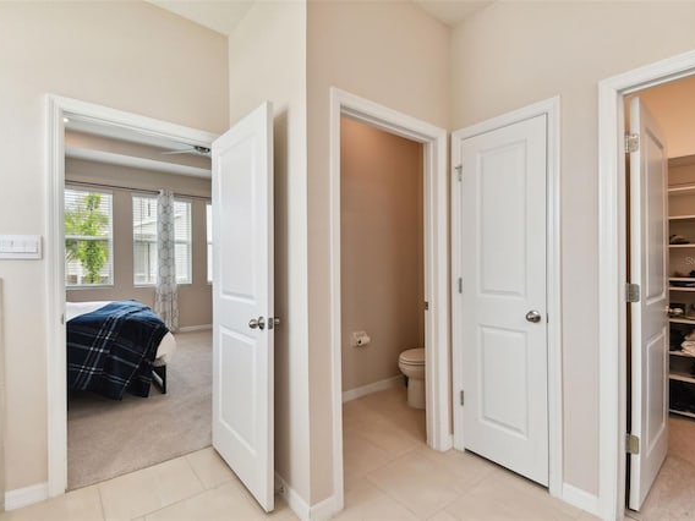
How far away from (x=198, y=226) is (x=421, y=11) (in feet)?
16.6

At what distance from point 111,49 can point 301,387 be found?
6.93 ft

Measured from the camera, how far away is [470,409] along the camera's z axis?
2.28 m

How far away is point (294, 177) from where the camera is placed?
1814 mm

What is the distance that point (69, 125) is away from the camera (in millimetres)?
4175

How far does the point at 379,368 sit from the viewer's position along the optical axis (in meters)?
3.44

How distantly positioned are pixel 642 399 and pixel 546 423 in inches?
17.4

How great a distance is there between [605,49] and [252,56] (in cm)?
182

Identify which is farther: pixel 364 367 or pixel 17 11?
pixel 364 367

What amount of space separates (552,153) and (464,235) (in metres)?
0.64

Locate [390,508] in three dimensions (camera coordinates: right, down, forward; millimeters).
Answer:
(211, 1218, 1824)

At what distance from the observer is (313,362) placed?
5.75ft

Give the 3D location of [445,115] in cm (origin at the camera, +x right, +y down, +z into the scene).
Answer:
(63, -93, 240)

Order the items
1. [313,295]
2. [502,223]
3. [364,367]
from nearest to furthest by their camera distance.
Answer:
[313,295] < [502,223] < [364,367]

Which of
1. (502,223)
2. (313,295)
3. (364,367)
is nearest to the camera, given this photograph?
(313,295)

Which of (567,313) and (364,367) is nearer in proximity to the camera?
(567,313)

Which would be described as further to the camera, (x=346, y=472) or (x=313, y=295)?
(x=346, y=472)

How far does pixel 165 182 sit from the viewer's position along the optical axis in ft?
19.1

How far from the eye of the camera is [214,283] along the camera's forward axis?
7.63 feet

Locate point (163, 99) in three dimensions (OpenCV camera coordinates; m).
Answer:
(-1.11, -0.97, 2.20)

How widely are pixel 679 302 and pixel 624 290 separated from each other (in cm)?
197

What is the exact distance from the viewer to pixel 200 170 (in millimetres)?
5751

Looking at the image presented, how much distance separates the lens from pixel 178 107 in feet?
7.39
